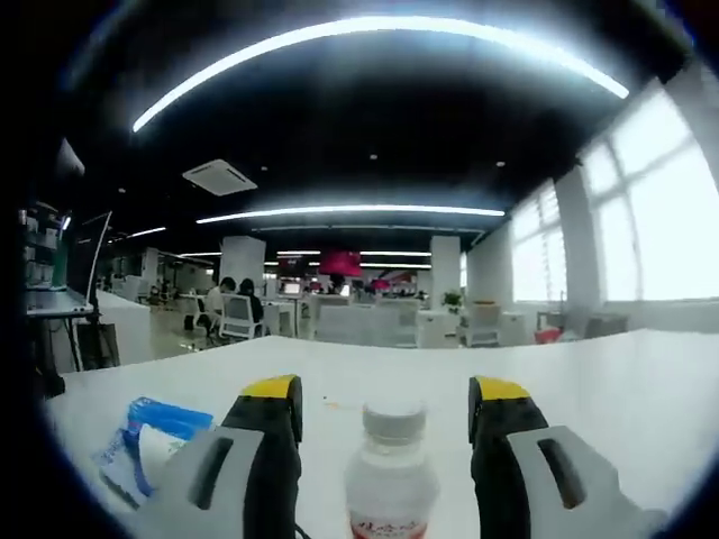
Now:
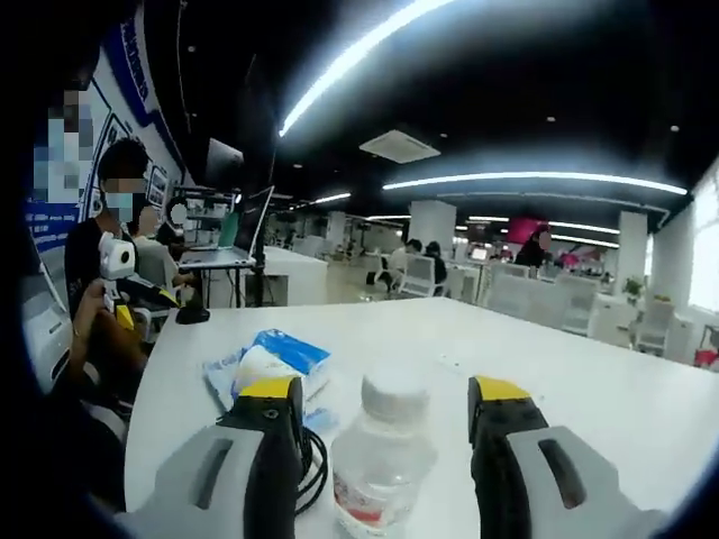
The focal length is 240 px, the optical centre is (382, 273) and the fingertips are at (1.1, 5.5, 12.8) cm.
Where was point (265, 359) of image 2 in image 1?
[164, 440]
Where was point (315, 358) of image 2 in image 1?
[202, 425]
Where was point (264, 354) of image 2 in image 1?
[160, 434]
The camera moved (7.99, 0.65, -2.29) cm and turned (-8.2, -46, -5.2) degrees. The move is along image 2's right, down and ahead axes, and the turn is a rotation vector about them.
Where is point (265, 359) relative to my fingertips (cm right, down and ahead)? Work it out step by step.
Match in image 1: (164, 440)
Lens distortion: too large to triangulate
Estimated depth ≈ 26.0 cm
Right of the camera ≈ -14.7 cm
Down from the camera ≈ 10.8 cm
Offset = (right, down, depth) - fingertips = (-14.7, 10.8, 26.0) - (1.1, 5.5, 12.8) = (-15.8, 5.3, 13.2) cm
Between the fingers? no
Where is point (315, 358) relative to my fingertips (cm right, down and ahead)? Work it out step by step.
Match in image 1: (202, 425)
Lens distortion: too large to triangulate
Estimated depth ≈ 33.9 cm
Right of the camera ≈ -10.3 cm
Down from the camera ≈ 13.0 cm
Offset = (right, down, depth) - fingertips = (-10.3, 13.0, 33.9) - (1.1, 5.5, 12.8) = (-11.4, 7.5, 21.1) cm
Between the fingers? no
